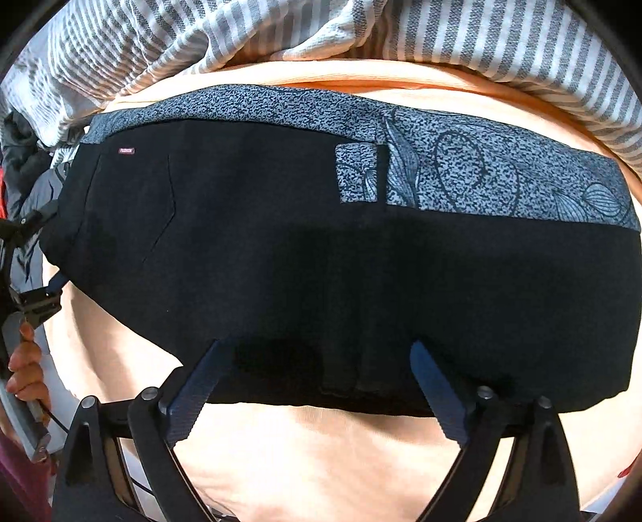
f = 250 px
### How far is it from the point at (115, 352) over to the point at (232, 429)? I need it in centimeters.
14.6 centimeters

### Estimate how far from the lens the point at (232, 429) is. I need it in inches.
6.0 inches

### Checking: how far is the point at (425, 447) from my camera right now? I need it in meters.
0.124 meters

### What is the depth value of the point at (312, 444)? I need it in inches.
5.5 inches

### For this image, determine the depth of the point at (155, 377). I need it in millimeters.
165 millimeters

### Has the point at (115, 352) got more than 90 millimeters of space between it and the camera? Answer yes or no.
yes

